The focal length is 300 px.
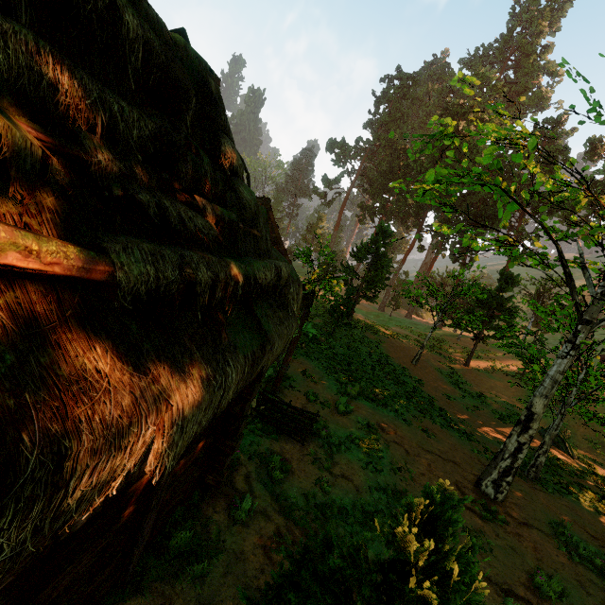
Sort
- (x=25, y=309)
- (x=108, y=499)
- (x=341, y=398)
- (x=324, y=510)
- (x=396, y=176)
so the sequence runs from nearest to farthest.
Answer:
(x=25, y=309)
(x=108, y=499)
(x=324, y=510)
(x=341, y=398)
(x=396, y=176)

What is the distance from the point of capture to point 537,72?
50.0m

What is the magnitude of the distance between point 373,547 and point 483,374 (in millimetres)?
23101

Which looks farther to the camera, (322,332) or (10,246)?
(322,332)

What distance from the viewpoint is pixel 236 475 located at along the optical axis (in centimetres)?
656

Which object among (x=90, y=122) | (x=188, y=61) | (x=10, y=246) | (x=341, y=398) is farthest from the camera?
(x=341, y=398)

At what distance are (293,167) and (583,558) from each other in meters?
69.6

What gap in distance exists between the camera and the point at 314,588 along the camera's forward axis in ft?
7.24

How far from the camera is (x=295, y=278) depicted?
4.55m

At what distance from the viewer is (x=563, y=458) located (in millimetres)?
15258

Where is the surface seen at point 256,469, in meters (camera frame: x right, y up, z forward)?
(-1.09, -3.98, 7.21)

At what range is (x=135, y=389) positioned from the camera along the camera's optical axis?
1.47m

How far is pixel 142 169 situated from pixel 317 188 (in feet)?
177

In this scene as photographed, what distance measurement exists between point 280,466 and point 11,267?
7.76 metres

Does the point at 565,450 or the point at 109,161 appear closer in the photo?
the point at 109,161

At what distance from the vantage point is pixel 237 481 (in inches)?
253

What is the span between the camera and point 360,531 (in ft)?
21.9

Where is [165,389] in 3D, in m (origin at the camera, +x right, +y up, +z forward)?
(-0.75, -0.48, 1.66)

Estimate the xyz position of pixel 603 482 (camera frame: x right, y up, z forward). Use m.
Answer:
(14.18, -8.48, 14.24)

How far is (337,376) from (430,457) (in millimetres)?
4604

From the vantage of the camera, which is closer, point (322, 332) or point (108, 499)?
point (108, 499)

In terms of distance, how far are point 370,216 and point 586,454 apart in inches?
1409

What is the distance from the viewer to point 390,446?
10109mm
